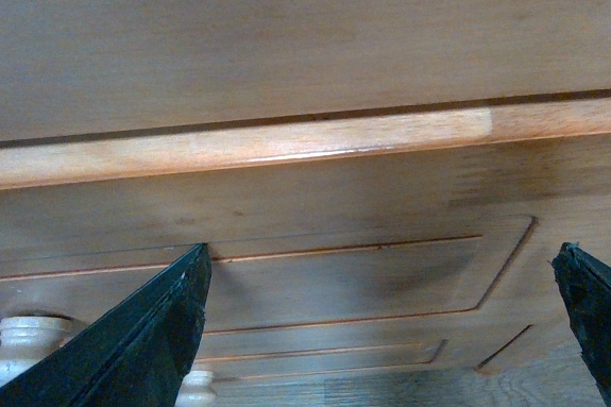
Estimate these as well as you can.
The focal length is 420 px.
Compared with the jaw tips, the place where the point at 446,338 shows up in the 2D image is lower.
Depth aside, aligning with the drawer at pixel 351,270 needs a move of 0.5 centimeters to the left and 1.3 centimeters down.
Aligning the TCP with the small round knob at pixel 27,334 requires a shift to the left.
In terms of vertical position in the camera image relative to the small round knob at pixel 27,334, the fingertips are further up.
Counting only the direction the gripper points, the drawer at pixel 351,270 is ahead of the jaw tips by 0.7 centimeters.
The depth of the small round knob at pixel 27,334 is 12.3 centimeters.
